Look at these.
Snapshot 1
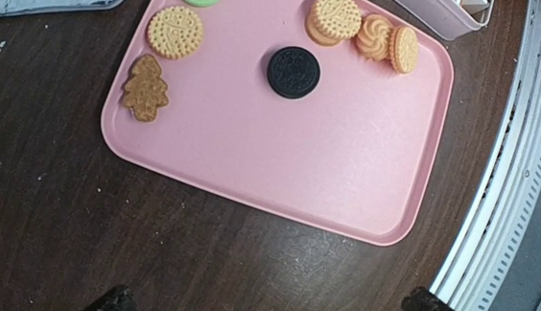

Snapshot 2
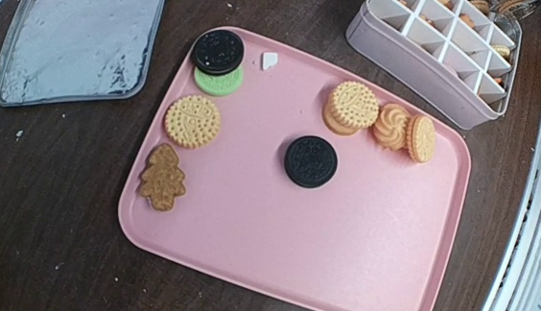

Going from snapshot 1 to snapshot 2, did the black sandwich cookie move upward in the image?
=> no
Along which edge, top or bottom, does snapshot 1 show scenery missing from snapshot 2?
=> bottom
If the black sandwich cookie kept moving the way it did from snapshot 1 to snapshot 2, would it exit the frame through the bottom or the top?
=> the bottom
